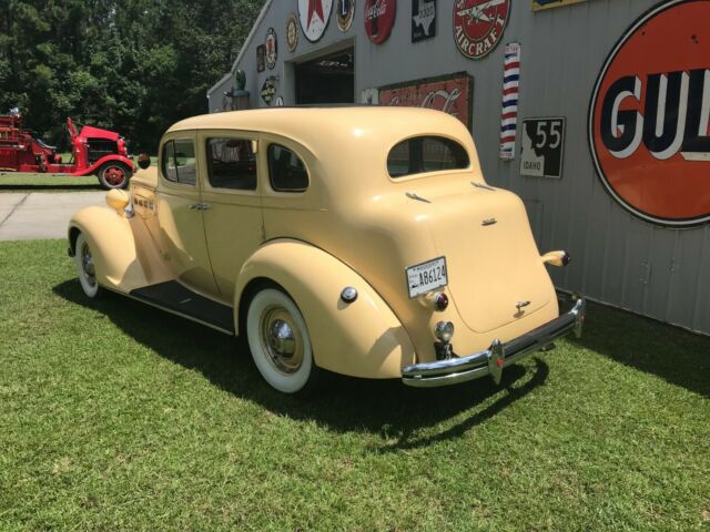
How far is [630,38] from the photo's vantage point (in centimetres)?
515

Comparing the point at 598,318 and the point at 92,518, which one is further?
the point at 598,318

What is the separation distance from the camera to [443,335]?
308cm

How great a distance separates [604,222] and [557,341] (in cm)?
164

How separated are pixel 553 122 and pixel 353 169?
3414mm

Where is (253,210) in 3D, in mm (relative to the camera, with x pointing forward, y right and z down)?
(4031, -726, -401)

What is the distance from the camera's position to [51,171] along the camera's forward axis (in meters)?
16.9

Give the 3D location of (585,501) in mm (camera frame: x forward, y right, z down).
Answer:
(2719, 1111, 1138)

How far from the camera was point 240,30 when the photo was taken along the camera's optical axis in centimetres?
4603

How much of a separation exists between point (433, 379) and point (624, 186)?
11.4 ft

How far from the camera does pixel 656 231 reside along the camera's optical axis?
5.14 meters

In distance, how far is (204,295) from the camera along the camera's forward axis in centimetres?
473

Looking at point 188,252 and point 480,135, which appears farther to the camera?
point 480,135

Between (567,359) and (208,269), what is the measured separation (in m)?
2.92

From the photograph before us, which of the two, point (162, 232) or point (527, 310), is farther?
point (162, 232)

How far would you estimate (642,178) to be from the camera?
518cm

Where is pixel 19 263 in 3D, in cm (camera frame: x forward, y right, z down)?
(722, -430, -4)

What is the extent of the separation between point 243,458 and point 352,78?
15.5 m

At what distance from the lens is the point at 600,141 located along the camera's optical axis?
18.2 feet

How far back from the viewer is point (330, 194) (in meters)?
3.57

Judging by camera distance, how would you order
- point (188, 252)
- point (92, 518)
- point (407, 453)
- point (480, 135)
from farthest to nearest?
point (480, 135) > point (188, 252) > point (407, 453) > point (92, 518)

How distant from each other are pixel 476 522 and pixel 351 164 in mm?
2147

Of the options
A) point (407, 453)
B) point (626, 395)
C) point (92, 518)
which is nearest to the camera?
point (92, 518)
